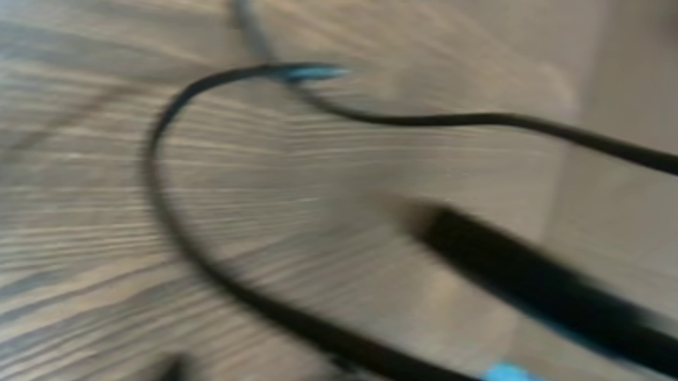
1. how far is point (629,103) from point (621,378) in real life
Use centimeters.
Around 39.0 cm
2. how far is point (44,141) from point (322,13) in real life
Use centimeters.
Around 16.6 cm
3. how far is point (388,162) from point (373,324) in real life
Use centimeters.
Around 14.2 cm
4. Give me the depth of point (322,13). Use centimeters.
Around 29.1 cm
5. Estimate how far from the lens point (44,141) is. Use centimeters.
Around 18.2 cm
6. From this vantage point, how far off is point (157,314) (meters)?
Around 0.249 m
